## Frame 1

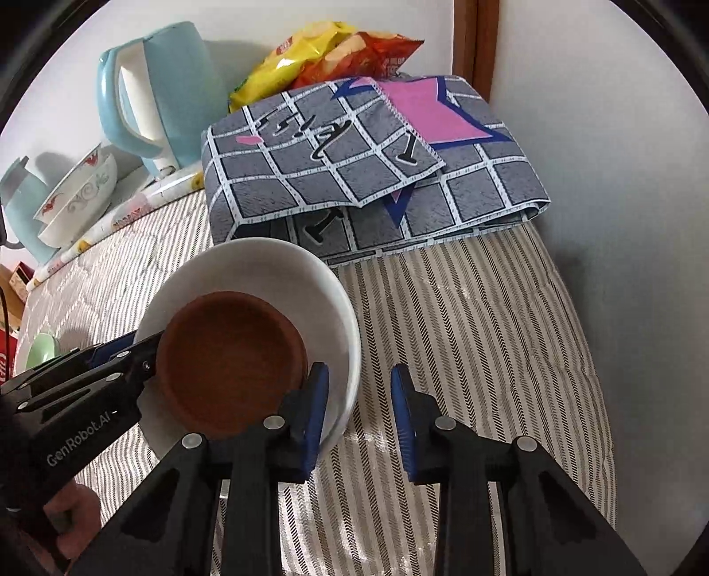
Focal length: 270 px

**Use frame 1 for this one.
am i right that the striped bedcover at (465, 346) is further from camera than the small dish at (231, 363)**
yes

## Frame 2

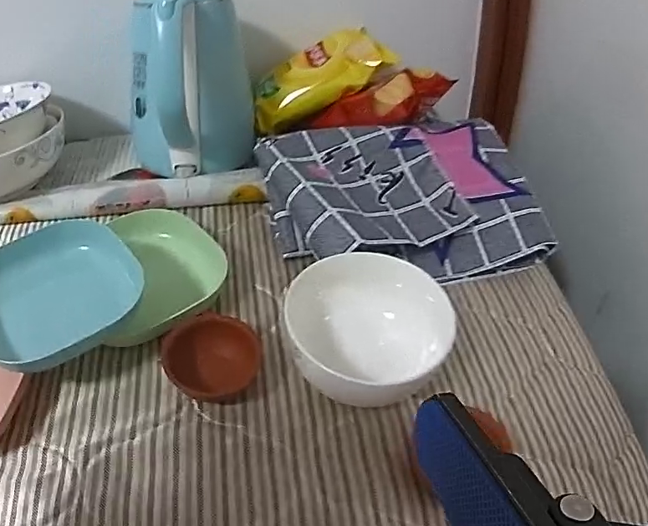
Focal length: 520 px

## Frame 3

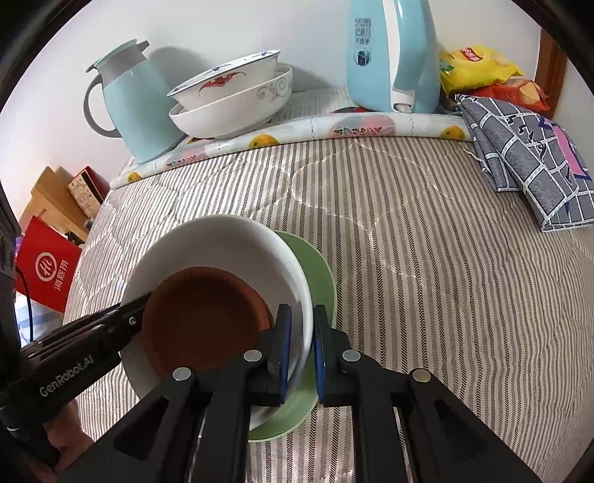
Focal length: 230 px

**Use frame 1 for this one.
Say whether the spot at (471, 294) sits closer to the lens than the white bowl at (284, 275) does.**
no

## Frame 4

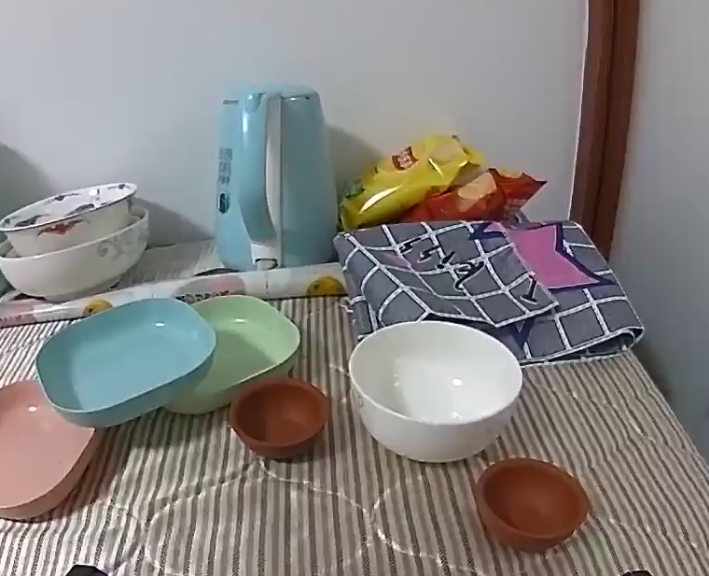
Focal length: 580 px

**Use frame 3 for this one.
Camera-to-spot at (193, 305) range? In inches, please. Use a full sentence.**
The depth of the spot at (193, 305) is 4 in.

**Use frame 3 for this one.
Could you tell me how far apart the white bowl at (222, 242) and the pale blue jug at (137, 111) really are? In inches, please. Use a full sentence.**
Between the white bowl at (222, 242) and the pale blue jug at (137, 111), the distance is 13 in.

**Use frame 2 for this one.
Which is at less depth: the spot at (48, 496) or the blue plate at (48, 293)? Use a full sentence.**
Between the spot at (48, 496) and the blue plate at (48, 293), the one that comes first in depth is the spot at (48, 496).

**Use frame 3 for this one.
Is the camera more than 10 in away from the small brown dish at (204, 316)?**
no

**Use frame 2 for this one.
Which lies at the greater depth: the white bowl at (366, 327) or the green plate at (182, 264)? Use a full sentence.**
Between the white bowl at (366, 327) and the green plate at (182, 264), the one lying at greater depth is the green plate.

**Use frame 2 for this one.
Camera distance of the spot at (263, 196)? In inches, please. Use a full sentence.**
The z-distance from the camera to the spot at (263, 196) is 21 in.

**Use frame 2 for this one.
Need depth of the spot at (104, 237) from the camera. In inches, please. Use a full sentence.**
The spot at (104, 237) is at a depth of 16 in.

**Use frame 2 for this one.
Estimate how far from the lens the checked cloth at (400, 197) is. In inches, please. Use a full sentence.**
Seen from the camera, the checked cloth at (400, 197) lies at a depth of 19 in.

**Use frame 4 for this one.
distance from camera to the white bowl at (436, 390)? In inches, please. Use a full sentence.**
Seen from the camera, the white bowl at (436, 390) lies at a depth of 17 in.

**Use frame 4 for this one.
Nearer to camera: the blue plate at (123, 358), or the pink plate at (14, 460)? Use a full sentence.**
Looking at the blue plate at (123, 358) and the pink plate at (14, 460), what sits nearer the lens is the pink plate.

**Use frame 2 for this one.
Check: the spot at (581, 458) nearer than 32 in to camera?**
yes

